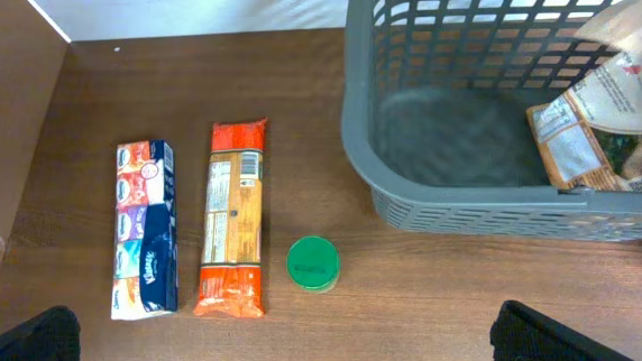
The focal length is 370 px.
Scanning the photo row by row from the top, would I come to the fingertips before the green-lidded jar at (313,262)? no
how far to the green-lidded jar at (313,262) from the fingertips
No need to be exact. ~14 inches
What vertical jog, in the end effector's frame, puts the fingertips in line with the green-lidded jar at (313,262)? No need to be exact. down by 8 inches
